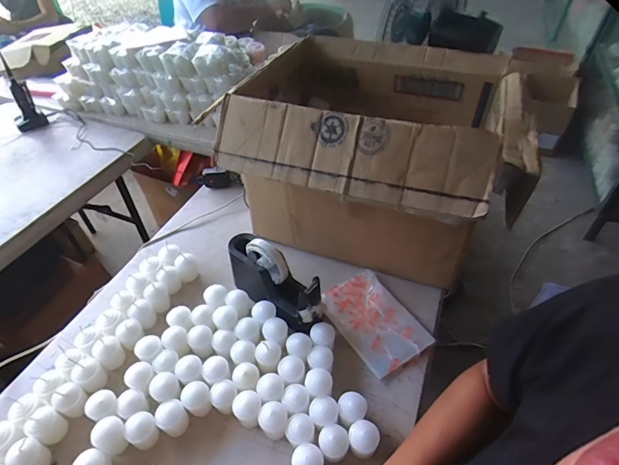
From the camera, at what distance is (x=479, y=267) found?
1.774 m

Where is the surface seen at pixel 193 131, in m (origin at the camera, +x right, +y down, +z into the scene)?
(-0.348, -0.303, 1.143)

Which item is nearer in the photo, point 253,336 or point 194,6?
point 253,336

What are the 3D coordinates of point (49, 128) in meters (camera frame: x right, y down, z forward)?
(-0.808, -0.323, 1.174)

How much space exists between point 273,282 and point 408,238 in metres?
0.235

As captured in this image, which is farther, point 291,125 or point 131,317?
point 131,317

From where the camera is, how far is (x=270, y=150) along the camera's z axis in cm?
56.4

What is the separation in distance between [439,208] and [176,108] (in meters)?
0.921

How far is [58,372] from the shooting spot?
0.550 meters

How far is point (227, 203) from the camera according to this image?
2.869 ft

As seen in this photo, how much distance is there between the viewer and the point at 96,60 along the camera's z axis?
1.134m

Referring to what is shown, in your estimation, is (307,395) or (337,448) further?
(307,395)

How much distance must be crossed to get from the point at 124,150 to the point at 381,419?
0.958 m

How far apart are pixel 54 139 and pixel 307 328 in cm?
102.0

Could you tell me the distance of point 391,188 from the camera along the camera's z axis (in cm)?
51.2

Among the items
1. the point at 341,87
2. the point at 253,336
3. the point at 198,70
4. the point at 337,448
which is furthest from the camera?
the point at 198,70

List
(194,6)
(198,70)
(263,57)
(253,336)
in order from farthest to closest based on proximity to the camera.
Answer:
(194,6) > (263,57) > (198,70) > (253,336)

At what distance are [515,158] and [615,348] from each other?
0.363 m

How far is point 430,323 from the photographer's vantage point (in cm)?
64.7

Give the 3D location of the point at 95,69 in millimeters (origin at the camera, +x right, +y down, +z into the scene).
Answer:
(-651, -496, 1153)

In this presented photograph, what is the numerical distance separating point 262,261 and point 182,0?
155.2 centimetres

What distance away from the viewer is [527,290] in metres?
1.618

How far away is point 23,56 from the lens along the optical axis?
1.356 m
